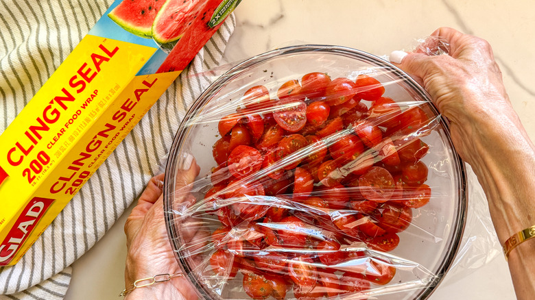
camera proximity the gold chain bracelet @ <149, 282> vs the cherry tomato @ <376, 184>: the cherry tomato
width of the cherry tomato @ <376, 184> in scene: 0.027 metres
